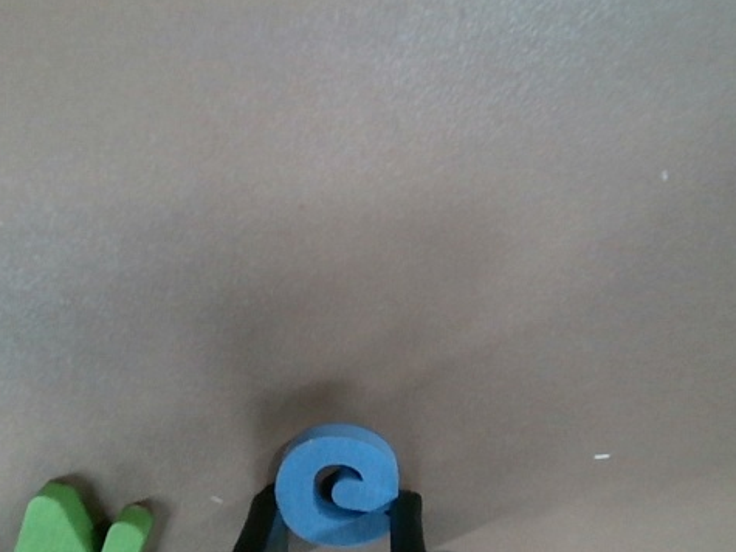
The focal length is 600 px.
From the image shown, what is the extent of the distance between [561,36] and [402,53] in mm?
36

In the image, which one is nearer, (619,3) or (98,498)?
(619,3)

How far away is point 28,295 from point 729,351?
0.17 m

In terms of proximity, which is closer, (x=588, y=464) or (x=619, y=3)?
(x=619, y=3)

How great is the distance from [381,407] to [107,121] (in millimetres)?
93

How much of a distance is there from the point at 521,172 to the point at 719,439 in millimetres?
89

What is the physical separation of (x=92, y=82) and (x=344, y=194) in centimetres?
6.0

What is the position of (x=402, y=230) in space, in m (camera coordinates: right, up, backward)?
(0.008, 0.011, -0.142)

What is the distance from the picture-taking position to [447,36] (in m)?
0.13

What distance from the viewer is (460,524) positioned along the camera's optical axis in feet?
0.52

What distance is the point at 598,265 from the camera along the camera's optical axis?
0.474ft

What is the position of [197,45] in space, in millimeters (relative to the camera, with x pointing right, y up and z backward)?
(-37, 50, -133)

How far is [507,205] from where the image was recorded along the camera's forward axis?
141 mm

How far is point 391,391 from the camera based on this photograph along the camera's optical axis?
15.0 centimetres

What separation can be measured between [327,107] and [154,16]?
0.136 feet

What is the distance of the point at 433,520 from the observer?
0.16 metres

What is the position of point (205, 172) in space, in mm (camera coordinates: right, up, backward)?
(-37, 23, -138)

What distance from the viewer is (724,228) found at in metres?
0.14

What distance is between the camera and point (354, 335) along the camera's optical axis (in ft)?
0.48

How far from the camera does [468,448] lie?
15.3 centimetres

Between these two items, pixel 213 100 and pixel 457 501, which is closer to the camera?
pixel 213 100
